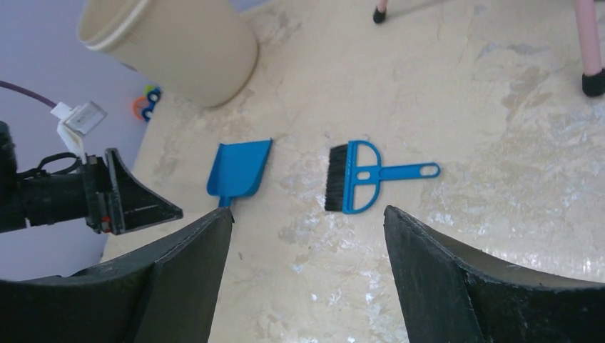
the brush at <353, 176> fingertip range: 29.6 centimetres
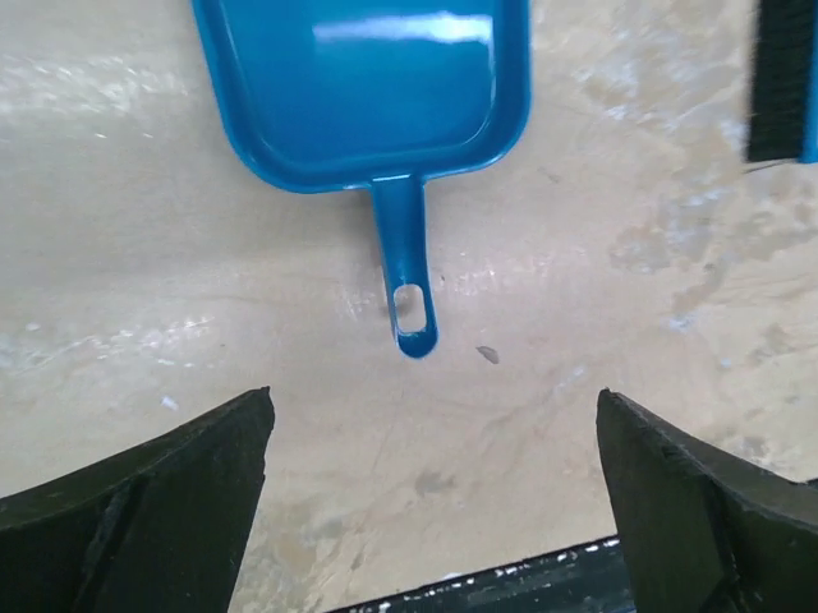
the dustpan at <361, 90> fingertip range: 13.5 centimetres
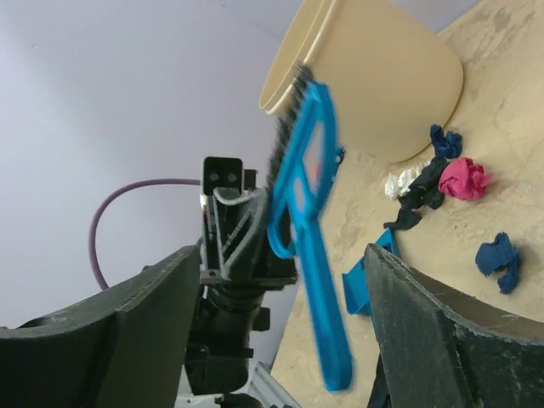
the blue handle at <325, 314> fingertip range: 2.8 centimetres
